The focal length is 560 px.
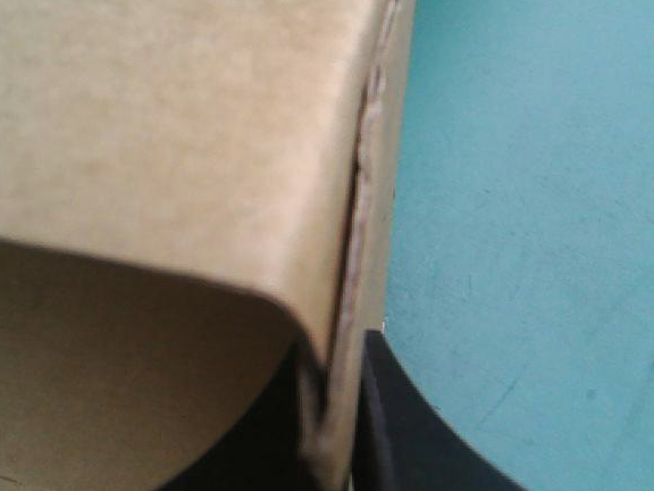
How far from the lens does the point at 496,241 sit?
0.987ft

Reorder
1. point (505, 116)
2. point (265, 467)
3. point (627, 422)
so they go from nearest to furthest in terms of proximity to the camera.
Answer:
point (265, 467) < point (627, 422) < point (505, 116)

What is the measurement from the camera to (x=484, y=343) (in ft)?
0.92

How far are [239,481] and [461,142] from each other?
284 millimetres

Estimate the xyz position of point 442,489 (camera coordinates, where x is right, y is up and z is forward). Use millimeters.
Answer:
(13, -28, 67)

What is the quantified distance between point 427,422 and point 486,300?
21.5cm

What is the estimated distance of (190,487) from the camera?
67mm

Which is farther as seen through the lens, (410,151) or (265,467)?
(410,151)

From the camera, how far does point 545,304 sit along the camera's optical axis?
0.942ft

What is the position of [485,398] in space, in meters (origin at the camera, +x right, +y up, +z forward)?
(0.076, -0.073, 0.273)

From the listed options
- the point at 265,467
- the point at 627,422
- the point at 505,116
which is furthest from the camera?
the point at 505,116

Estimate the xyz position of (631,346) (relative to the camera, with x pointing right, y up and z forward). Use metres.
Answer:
(0.149, -0.049, 0.278)

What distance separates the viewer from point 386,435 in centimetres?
8.0

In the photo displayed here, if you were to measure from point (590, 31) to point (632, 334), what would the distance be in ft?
0.63

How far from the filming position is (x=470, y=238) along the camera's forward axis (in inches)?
11.88

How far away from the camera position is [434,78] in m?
0.34

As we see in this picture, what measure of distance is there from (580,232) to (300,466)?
26.9 cm

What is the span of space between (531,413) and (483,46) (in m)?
0.22

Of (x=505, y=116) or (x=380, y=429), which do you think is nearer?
(x=380, y=429)

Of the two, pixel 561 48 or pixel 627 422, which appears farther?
pixel 561 48

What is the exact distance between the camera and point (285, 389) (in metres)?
0.09

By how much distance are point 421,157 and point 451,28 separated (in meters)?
0.10

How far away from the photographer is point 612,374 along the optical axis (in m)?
0.27
